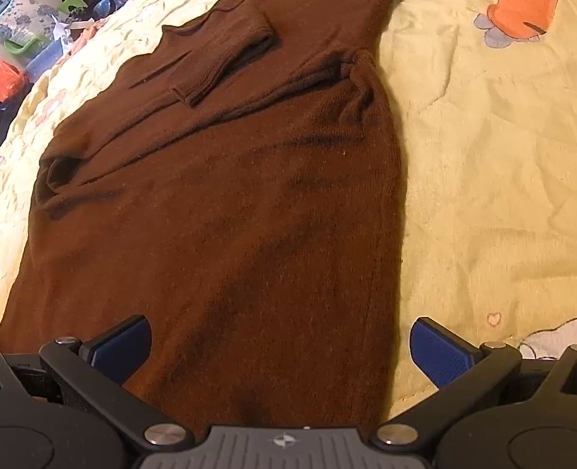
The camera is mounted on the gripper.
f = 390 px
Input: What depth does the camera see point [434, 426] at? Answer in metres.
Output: around 0.060 m
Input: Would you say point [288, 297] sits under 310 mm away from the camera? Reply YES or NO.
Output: YES
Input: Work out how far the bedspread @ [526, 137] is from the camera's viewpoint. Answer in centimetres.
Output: around 16.0 cm
